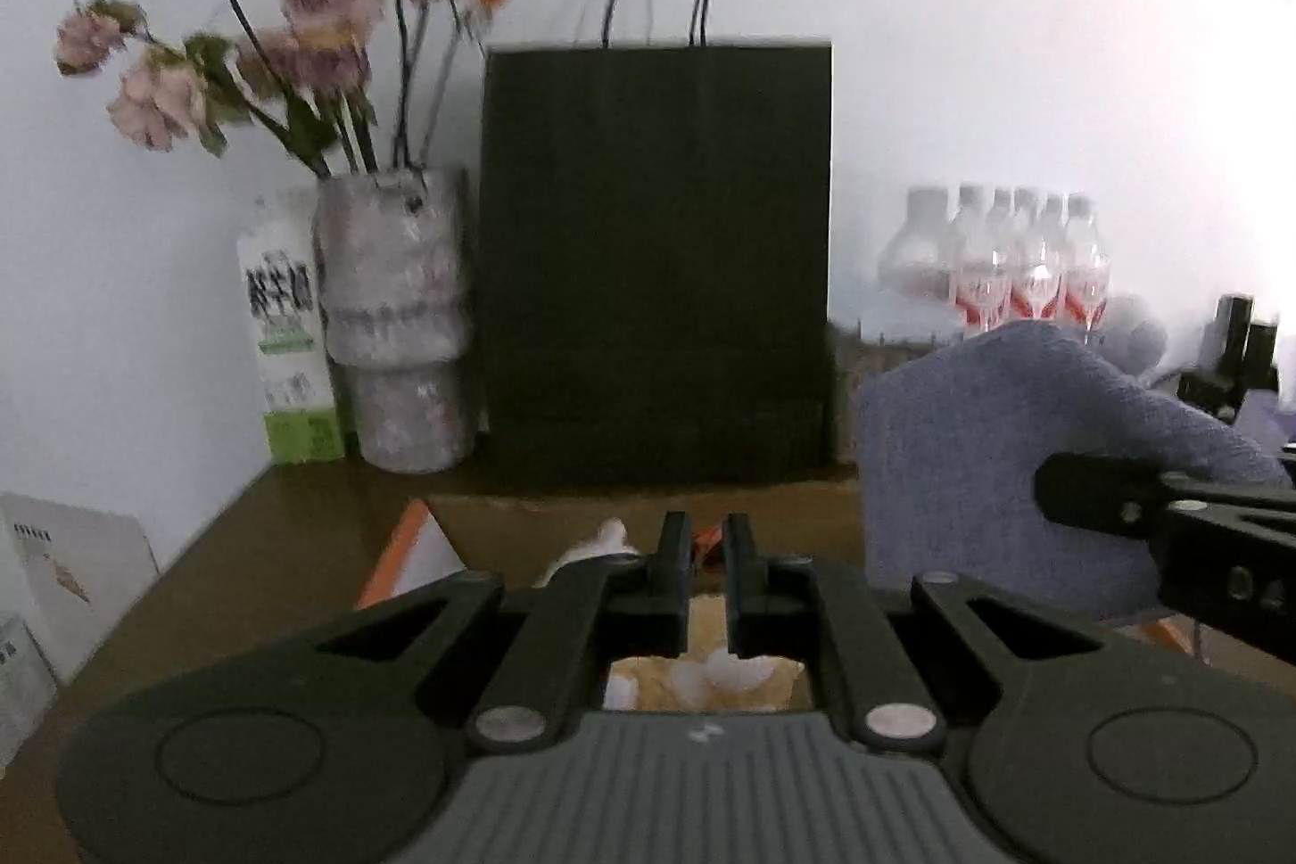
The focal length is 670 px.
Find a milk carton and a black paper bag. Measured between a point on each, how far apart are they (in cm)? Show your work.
Milk carton: pixel (284, 339), depth ≈ 48.1 cm
Black paper bag: pixel (656, 259), depth ≈ 47.0 cm
Difference across the image ≈ 32.4 cm
Depth difference = 48.1 − 47.0 = 1.1 cm
Total distance = √(difference across the image² + depth difference²) = √(32.4² + 1.1²) = 32.4 cm
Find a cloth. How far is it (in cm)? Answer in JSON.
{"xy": [1009, 464], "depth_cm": 17.4}
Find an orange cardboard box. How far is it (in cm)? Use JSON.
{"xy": [409, 552], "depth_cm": 28.9}
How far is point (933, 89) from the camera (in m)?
0.553
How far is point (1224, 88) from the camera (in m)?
0.557
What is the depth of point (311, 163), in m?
0.429
